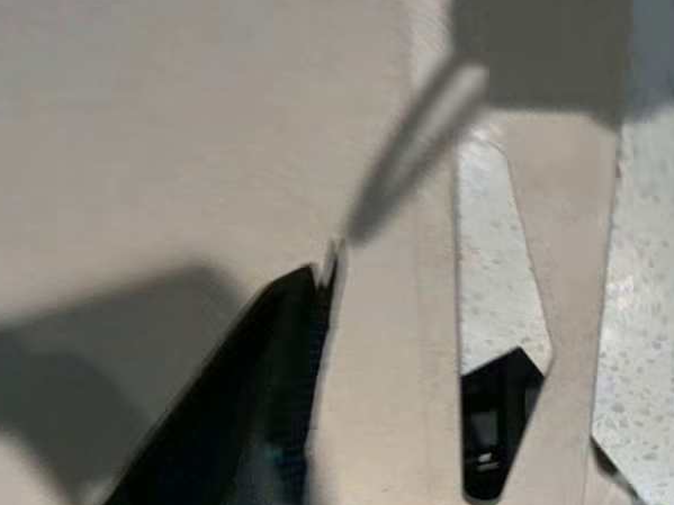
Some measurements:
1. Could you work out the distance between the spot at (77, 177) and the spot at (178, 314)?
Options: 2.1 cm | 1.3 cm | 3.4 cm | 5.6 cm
5.6 cm
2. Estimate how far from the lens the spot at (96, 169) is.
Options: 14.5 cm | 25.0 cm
25.0 cm
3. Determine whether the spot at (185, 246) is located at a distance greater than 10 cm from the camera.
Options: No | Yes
Yes
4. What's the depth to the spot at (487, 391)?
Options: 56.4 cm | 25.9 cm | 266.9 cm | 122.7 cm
25.9 cm
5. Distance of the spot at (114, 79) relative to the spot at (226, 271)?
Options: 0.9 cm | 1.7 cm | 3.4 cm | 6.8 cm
6.8 cm
